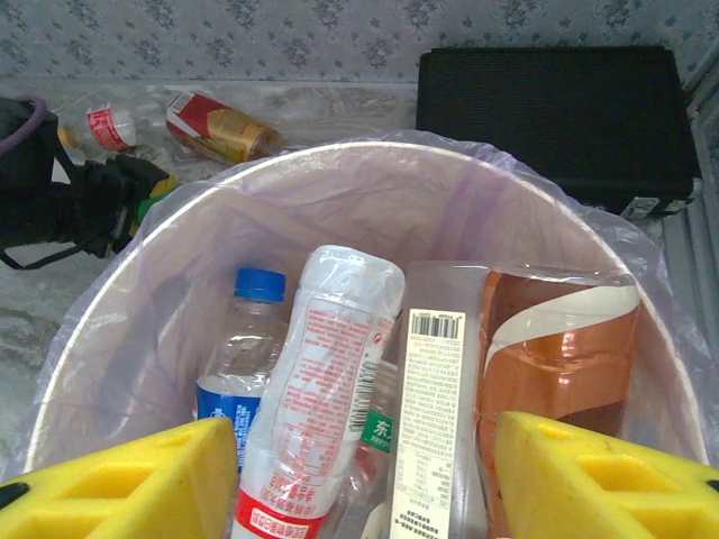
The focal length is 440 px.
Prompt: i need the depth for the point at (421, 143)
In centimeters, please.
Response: 20.8 centimeters.

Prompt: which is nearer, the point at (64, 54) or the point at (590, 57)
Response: The point at (590, 57).

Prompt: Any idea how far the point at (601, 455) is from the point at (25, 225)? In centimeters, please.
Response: 45.6 centimeters.

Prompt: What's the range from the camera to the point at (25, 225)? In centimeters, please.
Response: 37.7 centimeters.

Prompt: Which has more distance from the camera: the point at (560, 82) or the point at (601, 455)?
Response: The point at (560, 82).

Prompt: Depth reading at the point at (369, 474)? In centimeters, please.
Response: 24.9 centimeters.

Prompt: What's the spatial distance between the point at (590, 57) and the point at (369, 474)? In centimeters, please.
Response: 53.0 centimeters.

